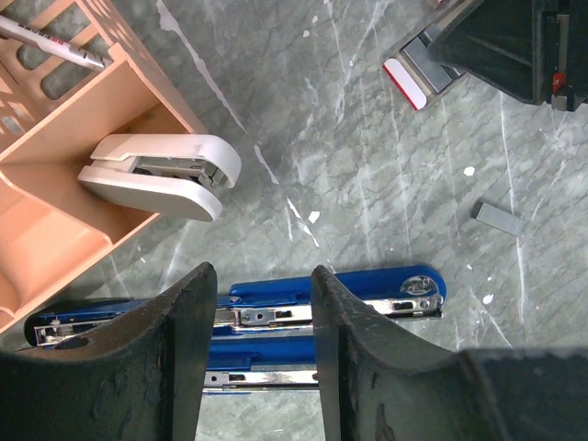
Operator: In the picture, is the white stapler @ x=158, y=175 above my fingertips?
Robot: Yes.
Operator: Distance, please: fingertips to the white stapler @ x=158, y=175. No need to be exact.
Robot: About 10 centimetres straight-line.
